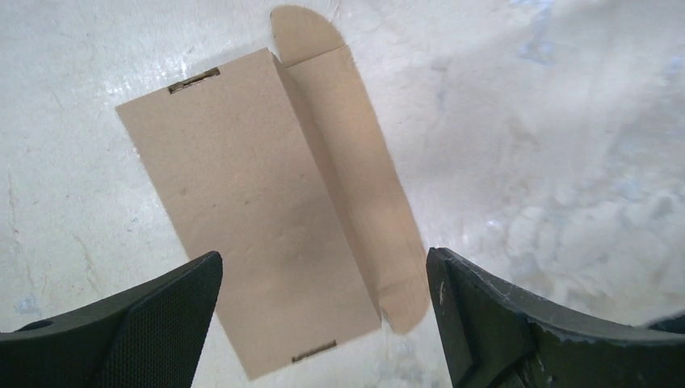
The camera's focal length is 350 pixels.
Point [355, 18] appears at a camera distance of 24.5 centimetres.
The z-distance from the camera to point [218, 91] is 19.3 centimetres.
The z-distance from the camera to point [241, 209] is 20.2 centimetres.
